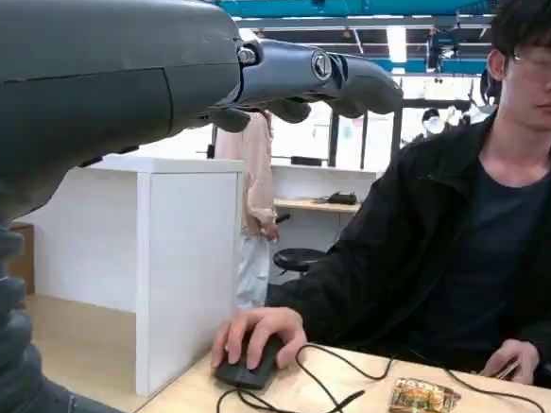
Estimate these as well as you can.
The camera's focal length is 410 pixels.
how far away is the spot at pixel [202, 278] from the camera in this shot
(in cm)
~50.0 centimeters
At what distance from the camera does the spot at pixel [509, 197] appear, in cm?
~65.5 centimeters
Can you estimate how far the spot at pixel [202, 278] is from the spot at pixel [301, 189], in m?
~2.414 meters
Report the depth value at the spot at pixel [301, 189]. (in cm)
~289.0 centimeters
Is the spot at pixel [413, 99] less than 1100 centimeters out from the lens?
yes
